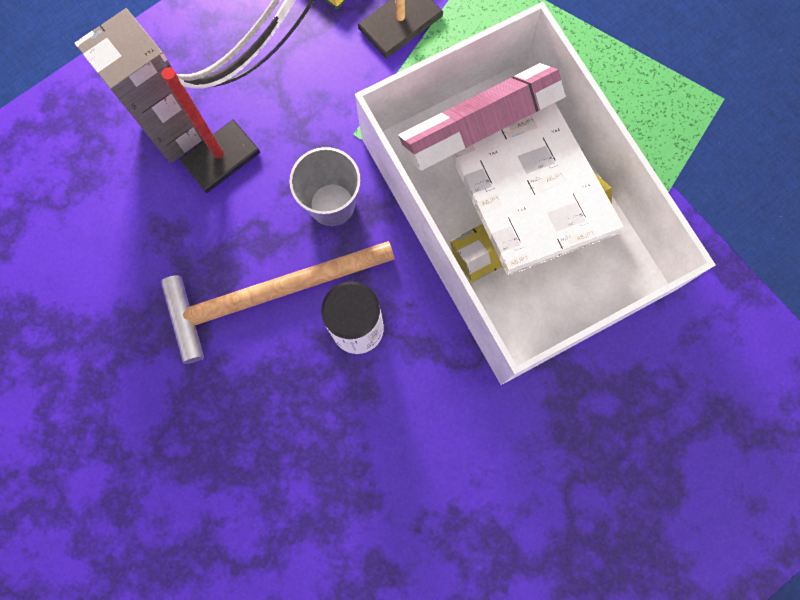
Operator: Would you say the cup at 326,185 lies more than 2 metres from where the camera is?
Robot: No
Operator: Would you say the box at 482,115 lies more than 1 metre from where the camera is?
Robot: No
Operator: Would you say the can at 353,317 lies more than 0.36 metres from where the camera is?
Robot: Yes
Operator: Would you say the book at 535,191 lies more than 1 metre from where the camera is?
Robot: No
